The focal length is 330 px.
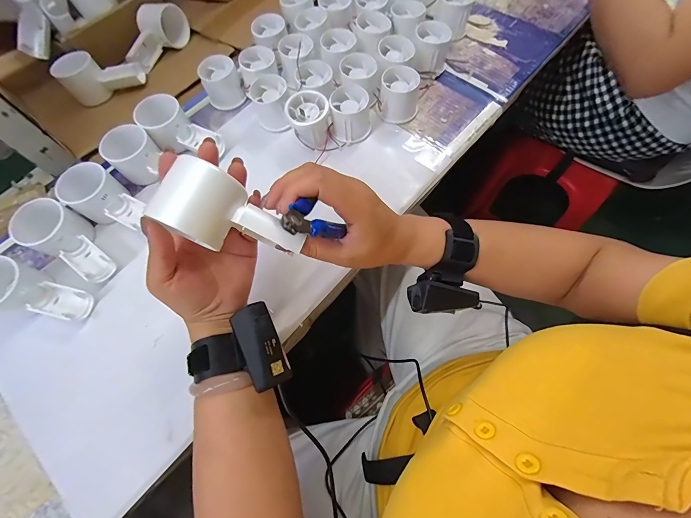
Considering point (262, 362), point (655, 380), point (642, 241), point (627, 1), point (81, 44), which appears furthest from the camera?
point (642, 241)

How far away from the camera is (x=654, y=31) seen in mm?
431

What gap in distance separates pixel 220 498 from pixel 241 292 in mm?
164

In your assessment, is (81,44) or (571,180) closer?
(81,44)

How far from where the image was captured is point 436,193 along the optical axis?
110.8cm

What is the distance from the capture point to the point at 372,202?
28.0 cm

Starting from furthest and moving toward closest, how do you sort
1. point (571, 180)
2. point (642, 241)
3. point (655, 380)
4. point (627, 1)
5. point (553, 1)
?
point (642, 241) → point (571, 180) → point (553, 1) → point (627, 1) → point (655, 380)

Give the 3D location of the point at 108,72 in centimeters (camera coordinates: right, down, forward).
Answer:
(-36.4, -28.6, 50.8)

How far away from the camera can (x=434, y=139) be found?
45.8cm

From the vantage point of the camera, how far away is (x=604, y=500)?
163 millimetres

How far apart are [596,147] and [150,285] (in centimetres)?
82.8

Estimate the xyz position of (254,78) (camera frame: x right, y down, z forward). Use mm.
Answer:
(-126, -252, 460)

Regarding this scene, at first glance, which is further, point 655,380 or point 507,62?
point 507,62

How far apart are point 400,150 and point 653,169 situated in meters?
0.616

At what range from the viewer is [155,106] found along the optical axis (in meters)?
0.443

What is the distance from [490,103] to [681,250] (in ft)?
4.231

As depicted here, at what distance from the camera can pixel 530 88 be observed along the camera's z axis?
2.401 feet

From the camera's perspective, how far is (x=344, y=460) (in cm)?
46.0

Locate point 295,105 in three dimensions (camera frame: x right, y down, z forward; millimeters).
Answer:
(-66, -204, 438)

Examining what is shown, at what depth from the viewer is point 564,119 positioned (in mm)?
682

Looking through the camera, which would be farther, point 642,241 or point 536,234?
point 642,241

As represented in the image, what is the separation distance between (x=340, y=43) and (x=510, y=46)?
271 mm

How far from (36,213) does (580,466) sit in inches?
22.22
